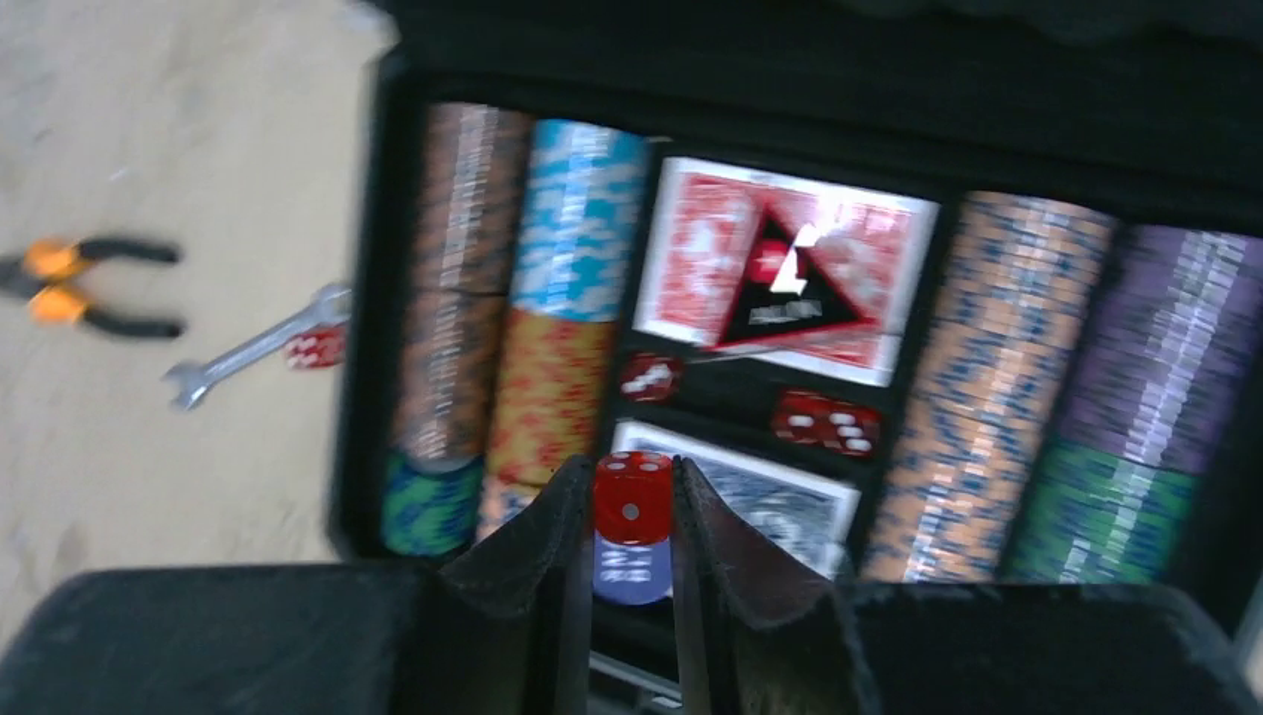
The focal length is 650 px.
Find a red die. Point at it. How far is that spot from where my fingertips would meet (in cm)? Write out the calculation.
Where the fingertips would meet: at (635, 481), depth ≈ 14.8 cm
Red die: at (633, 472), depth ≈ 14.3 cm
Ahead = object depth - fingertip depth = 14.3 - 14.8 = -0.5 cm
Right of the fingertips ≈ 0.0 cm
Down from the fingertips ≈ -0.3 cm
Total distance = √(ahead² + right² + down²) = √((-0.5)² + 0.0² + (-0.3)²) = 0.6 cm
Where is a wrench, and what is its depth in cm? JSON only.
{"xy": [195, 376], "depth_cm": 34.6}
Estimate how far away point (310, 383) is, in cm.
32.7
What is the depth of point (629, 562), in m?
0.25
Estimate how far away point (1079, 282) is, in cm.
19.0
